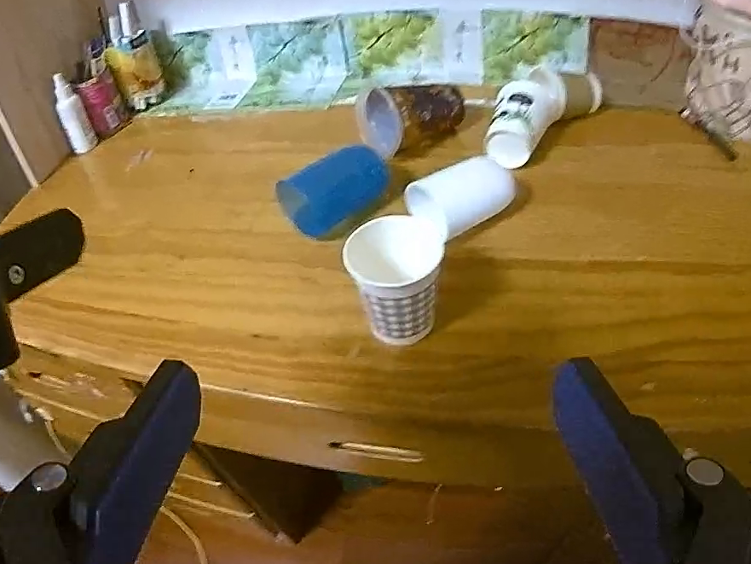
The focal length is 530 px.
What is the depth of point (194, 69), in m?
0.848
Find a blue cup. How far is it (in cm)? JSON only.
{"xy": [333, 189], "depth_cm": 50.4}
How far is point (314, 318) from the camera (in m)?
0.445
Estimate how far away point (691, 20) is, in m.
0.621
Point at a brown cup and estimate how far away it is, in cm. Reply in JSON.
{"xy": [412, 118], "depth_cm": 57.6}
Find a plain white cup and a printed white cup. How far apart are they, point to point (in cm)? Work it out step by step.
Plain white cup: at (460, 196), depth ≈ 47.3 cm
Printed white cup: at (525, 118), depth ≈ 55.3 cm
Gap in the image plane ≈ 12.5 cm
Depth gap = 55.3 - 47.3 = 8.0 cm
Straight-line distance = √(gap in the image plane² + depth gap²) = √(12.5² + 8.0²) = 14.8 cm
